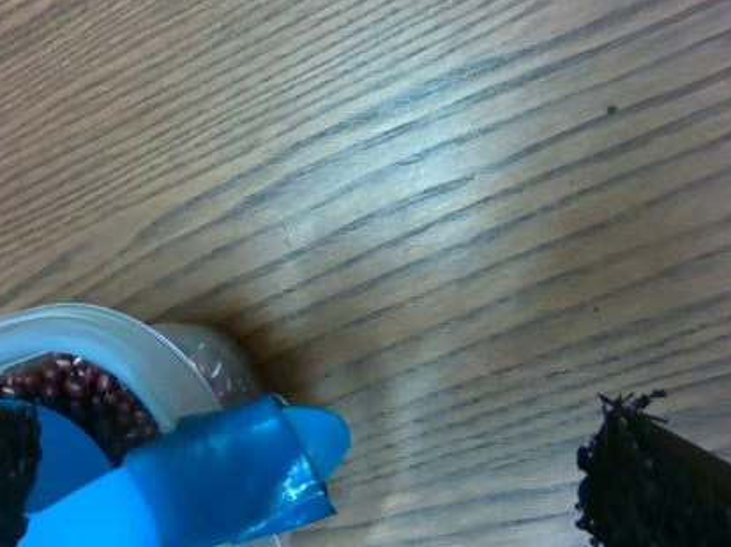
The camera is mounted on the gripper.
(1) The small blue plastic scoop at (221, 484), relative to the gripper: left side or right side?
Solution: left
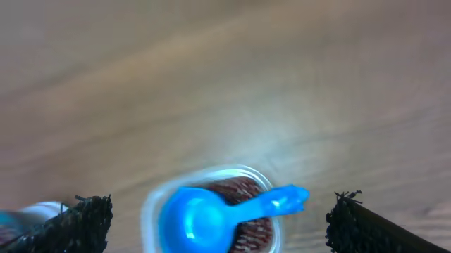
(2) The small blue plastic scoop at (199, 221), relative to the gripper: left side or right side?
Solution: left
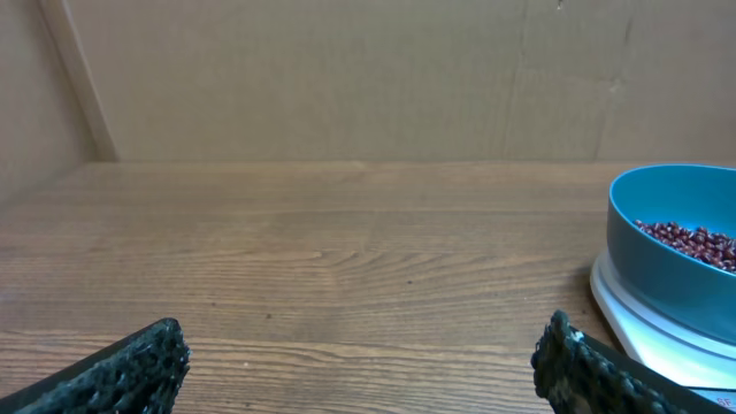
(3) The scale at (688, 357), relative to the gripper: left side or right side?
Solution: right
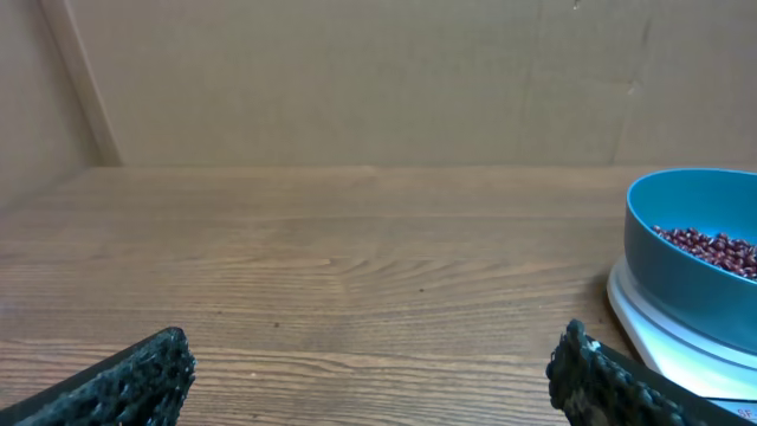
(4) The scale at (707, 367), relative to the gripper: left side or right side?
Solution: right
